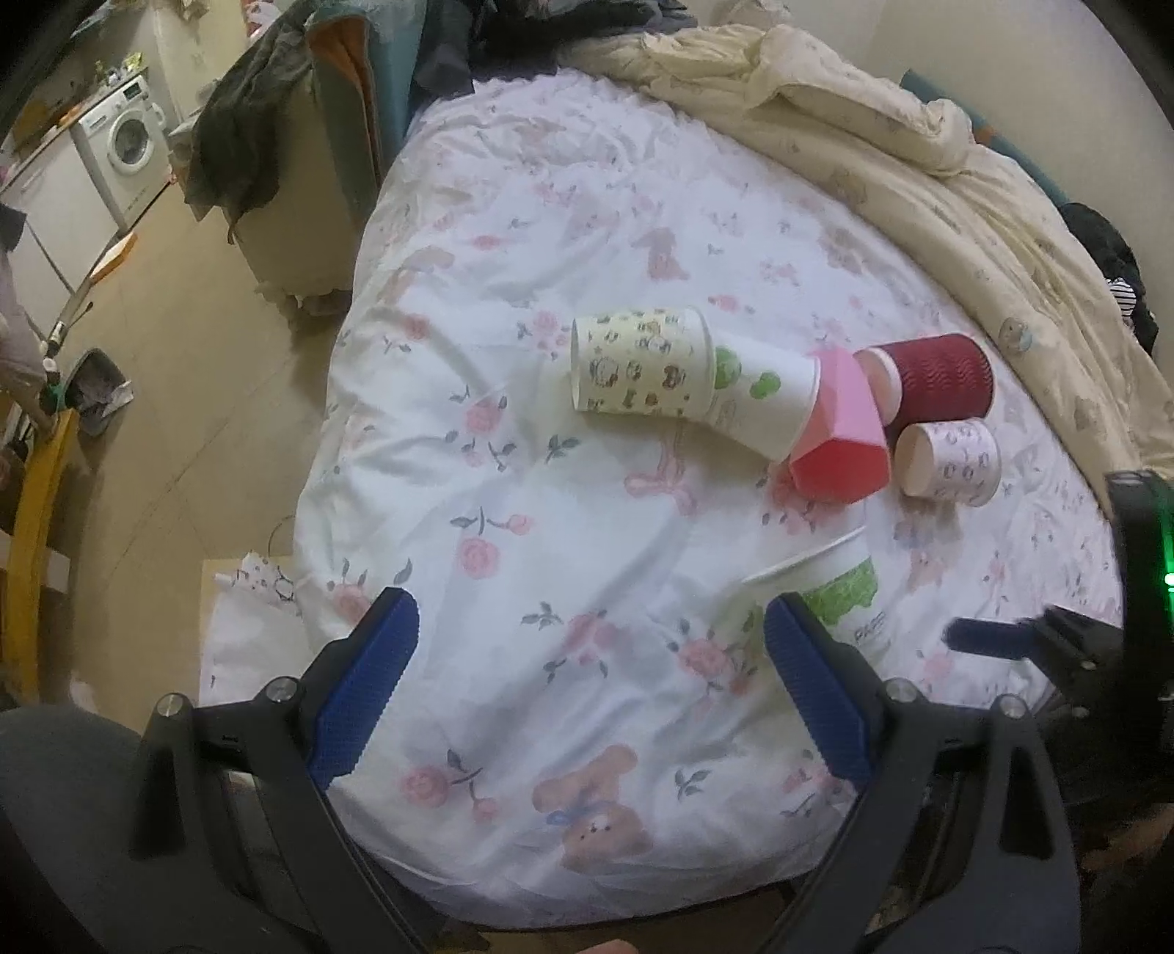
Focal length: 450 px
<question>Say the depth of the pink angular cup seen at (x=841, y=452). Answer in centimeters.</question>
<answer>22.9 cm</answer>
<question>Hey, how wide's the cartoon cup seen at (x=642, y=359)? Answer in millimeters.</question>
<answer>74 mm</answer>
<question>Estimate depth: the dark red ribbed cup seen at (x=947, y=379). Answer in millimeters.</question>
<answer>255 mm</answer>
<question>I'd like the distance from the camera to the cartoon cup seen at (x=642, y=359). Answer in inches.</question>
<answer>8.9 in</answer>
